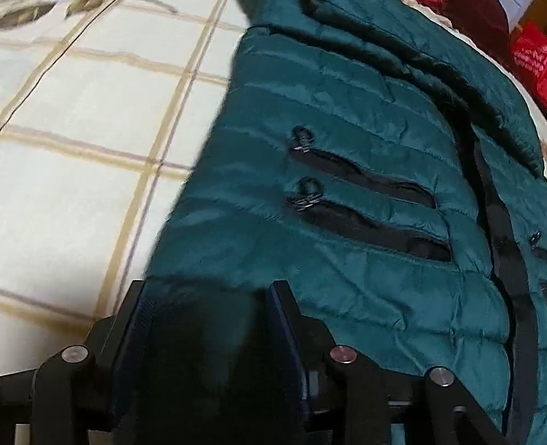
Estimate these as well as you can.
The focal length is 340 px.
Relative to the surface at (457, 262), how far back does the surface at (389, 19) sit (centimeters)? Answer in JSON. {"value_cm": 8.9}
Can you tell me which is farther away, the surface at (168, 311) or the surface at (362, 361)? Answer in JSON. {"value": "surface at (168, 311)"}
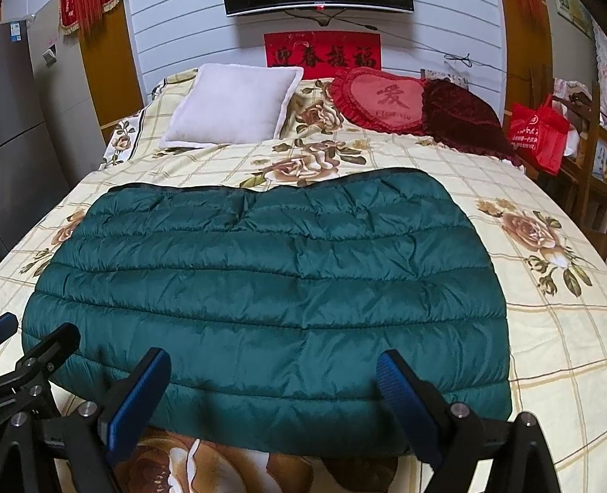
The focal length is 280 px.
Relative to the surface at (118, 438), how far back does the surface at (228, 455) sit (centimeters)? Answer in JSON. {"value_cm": 11.0}
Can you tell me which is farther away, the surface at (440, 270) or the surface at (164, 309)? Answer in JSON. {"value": "surface at (440, 270)"}
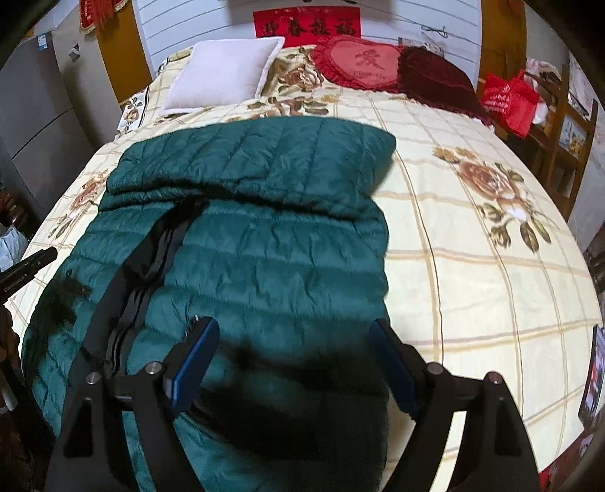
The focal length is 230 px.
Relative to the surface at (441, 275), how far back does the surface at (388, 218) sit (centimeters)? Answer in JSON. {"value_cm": 5.4}
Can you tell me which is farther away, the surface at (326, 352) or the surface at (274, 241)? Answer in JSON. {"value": "surface at (274, 241)"}
